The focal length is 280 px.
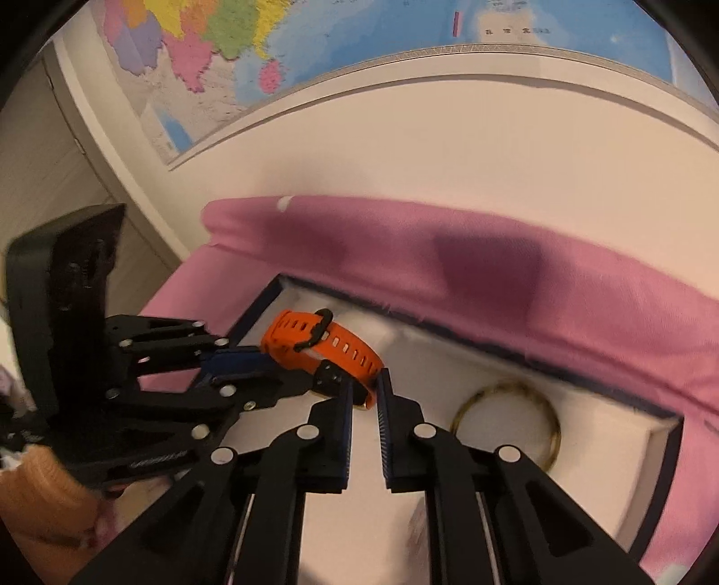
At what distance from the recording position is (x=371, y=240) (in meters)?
0.231

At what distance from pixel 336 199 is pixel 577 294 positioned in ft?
0.706

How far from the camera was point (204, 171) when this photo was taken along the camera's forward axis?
0.376 metres

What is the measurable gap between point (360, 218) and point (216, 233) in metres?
0.334

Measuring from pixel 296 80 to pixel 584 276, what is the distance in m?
0.249

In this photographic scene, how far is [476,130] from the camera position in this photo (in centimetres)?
12.7

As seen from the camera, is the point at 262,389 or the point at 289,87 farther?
the point at 289,87

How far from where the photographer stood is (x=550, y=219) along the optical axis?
139 millimetres

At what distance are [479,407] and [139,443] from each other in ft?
0.532

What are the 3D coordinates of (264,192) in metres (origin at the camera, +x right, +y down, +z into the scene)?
(-0.127, -0.156, 0.324)

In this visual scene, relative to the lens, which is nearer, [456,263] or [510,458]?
[510,458]

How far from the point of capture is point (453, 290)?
0.678ft

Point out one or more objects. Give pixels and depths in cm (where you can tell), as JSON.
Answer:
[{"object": "map", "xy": [269, 53]}, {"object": "watch", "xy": [321, 345], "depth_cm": 11.7}, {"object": "grey cabinet", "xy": [40, 163]}, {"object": "gold bangle", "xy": [510, 417]}]

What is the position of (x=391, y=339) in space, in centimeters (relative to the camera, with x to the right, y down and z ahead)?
(1.9, 1.8, 17.6)

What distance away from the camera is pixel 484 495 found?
0.202 feet

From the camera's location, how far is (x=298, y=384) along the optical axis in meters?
0.135

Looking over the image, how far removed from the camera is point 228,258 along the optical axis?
34.7 cm

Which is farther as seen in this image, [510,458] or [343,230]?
[343,230]
